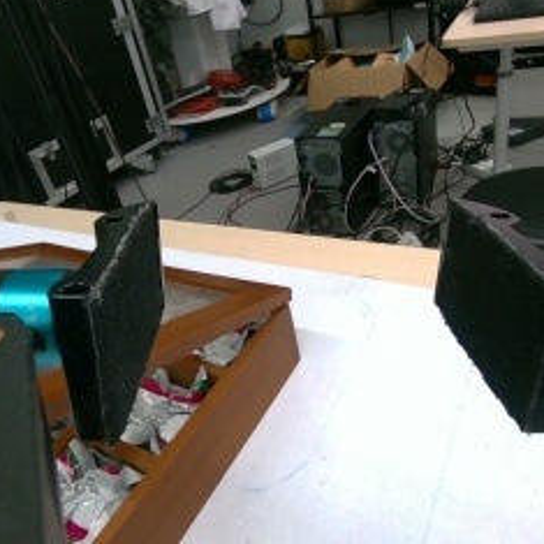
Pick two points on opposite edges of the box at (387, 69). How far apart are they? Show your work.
Physical size ≈ 67.4 cm
Edges: (309, 84), (446, 59)
Size in pixels = √((446 − 309)² + (84 − 59)²) = 139 px
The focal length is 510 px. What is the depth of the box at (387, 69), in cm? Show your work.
Distance = focal length × physical size ÷ size in pixels = 510 × 67.4 ÷ 139 = 247.3 cm
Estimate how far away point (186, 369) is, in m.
0.300
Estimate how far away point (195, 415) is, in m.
0.266
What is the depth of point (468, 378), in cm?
31.4
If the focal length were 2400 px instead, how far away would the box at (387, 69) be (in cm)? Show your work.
Distance = focal length × physical size ÷ size in pixels = 2400 × 67.4 ÷ 139 = 1163.7 cm
